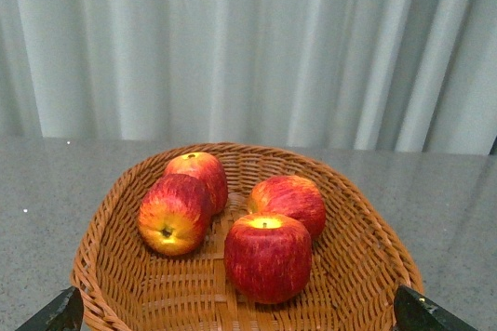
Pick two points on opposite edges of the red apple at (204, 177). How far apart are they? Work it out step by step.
Physical size ≈ 6.7 cm
Edges: (179, 156), (227, 197)
Apparent size = √((227 - 179)² + (197 - 156)²) = 63 px
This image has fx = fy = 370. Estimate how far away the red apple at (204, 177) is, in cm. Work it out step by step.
Distance from the camera = focal length · physical size / apparent size = 370 · 6.7 / 63 = 39.3 cm
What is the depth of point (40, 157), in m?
0.59
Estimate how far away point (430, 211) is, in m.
0.46
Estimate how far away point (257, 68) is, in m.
0.63
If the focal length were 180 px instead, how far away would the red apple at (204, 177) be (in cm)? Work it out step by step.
Distance from the camera = focal length · physical size / apparent size = 180 · 6.7 / 63 = 19.1 cm
